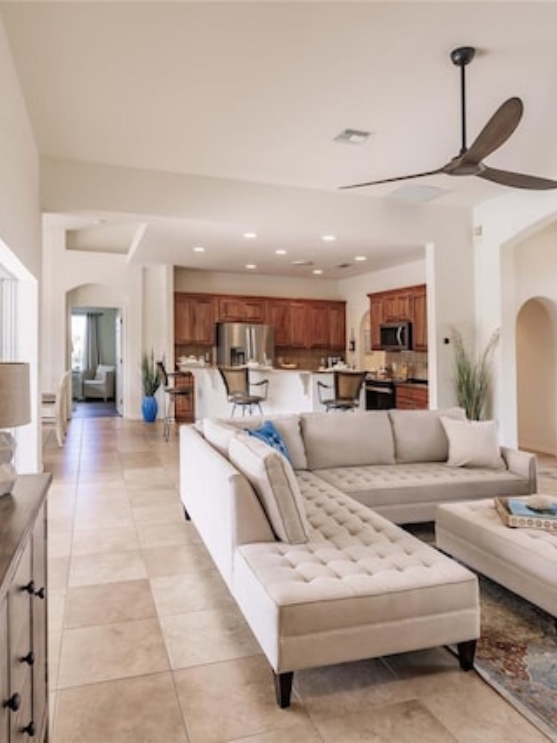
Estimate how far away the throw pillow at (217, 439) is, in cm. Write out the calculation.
Edges: (198, 422), (233, 436)
Actual size ≈ 24.8 cm
Size in pixels = √((233 - 198)² + (436 - 422)²) = 38 px
Focal length ≈ 510 px
Depth = focal length × actual size / size in pixels = 510 × 24.8 / 38 = 332.8 cm
